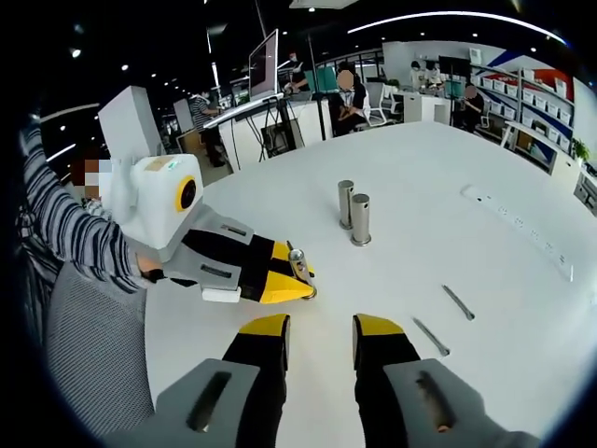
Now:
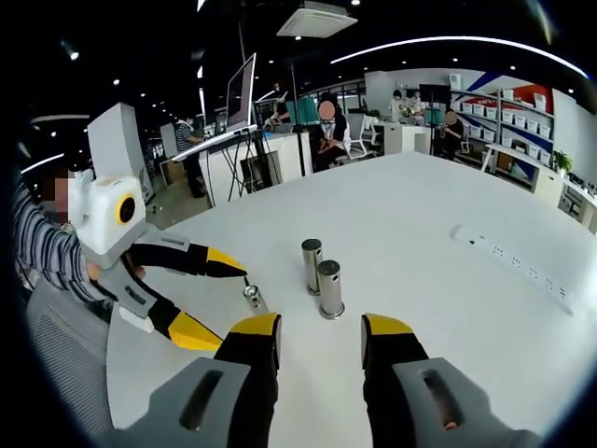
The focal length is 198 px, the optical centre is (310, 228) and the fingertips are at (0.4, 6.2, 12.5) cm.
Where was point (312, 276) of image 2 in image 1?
[344, 212]
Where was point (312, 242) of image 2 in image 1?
[346, 182]
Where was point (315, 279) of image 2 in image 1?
[348, 214]
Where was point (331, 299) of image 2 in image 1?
[361, 224]
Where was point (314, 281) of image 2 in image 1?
[347, 216]
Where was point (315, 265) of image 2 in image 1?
[348, 200]
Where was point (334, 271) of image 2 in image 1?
[365, 200]
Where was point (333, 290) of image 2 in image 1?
[363, 217]
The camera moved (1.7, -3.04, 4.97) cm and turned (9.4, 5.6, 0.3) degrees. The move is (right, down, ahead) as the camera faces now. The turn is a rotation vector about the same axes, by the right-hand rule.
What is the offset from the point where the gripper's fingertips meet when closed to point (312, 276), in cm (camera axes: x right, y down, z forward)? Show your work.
Match in image 1: (344, 212)
Lens distortion: small
Corrected for the turn = (344, 212) rotated by (-9.4, -5.6, -0.3) degrees = (324, 244)
Disparity in y = 244 - 276 = -32 px
Pixels from centre = 244 - 228 = 16 px
Depth = (focal length * move down - pixels from centre * move ahead) / disparity = (198 * (-3.04) - 16 * 4.97) / (-32) = (-601.92 - 79.52) / (-32) = -681.44 / (-32) = 21.3 cm
Right of the camera ≈ 0.1 cm
Down from the camera ≈ 5.3 cm
From the fingertips = (right, down, depth) - fingertips = (0.1, 5.3, 21.3) - (0.4, 6.2, 12.5) = (-0.3, -0.9, 8.8) cm
Between the fingers? no
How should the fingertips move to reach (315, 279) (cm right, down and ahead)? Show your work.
Match in image 1: (348, 214)
Lens distortion: small
Corrected for the turn = (348, 214) rotated by (-9.4, -5.6, -0.3) degrees = (328, 246)
Disparity in y = 246 - 279 = -33 px
Pixels from centre = 246 - 228 = 18 px
Depth = (focal length * move down - pixels from centre * move ahead) / disparity = (198 * (-3.04) - 18 * 4.97) / (-33) = (-601.92 - 89.46) / (-33) = -691.38 / (-33) = 21.0 cm
Right of the camera = (x - centre x) * depth / focal length = (315 - 310) * 21.0 / 198 = 0.5 cm
Down from the camera = (y - centre y) * depth / focal length = (279 - 228) * 21.0 / 198 = 5.4 cm
From the fingertips = (right, down, depth) - fingertips = (0.5, 5.4, 21.0) - (0.4, 6.2, 12.5) = (0.1, -0.8, 8.5) cm
Between the fingers? no
